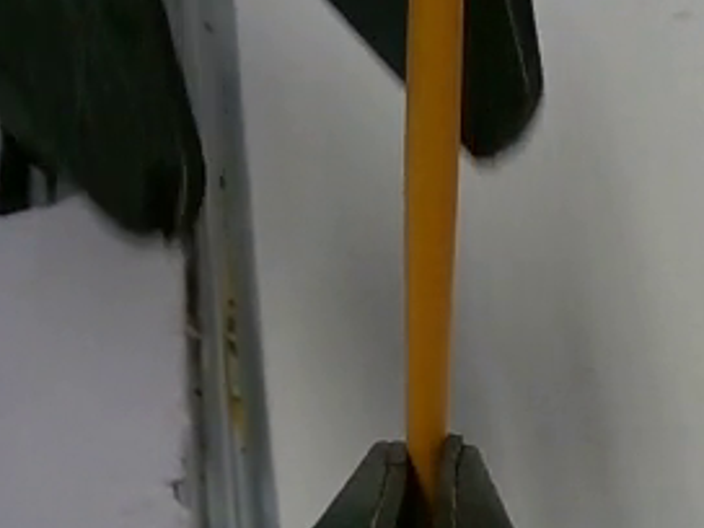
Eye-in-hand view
sensor-to-spot at pixel (438, 462) distance (cm):
13.3
the spot at pixel (288, 430) → the spot at pixel (697, 379) length (cm):
16.5
the spot at pixel (45, 29) distance from viewpoint (cm):
10.4
the spot at pixel (697, 379) camera depth (cm):
32.6
distance the spot at pixel (438, 462) to the spot at pixel (586, 24) (cm):
31.3
the spot at pixel (288, 430) depth (from camera) (cm):
40.9
est. distance the spot at pixel (45, 29) to the spot at pixel (552, 14) (cm):
34.5
the spot at pixel (586, 24) observed depth (cm):
40.9
